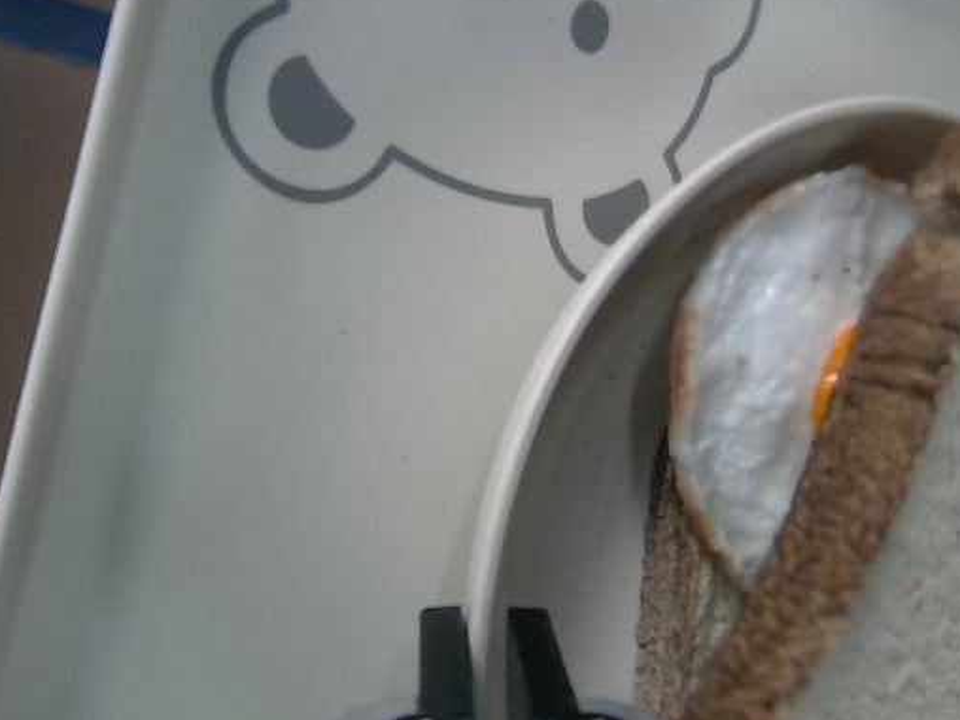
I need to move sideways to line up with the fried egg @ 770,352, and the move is 4.9 centimeters to the right.
